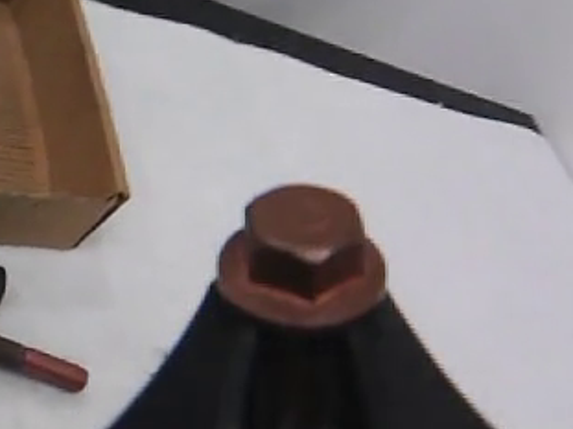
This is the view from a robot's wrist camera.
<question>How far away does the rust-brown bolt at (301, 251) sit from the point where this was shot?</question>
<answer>~102 mm.</answer>
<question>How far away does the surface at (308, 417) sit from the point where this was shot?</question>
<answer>~111 mm.</answer>
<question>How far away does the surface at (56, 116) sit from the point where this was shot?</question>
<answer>~420 mm.</answer>
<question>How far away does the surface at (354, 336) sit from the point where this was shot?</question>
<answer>~102 mm.</answer>
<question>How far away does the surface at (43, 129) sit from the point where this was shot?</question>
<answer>~424 mm.</answer>
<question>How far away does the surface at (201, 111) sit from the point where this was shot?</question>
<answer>~524 mm.</answer>
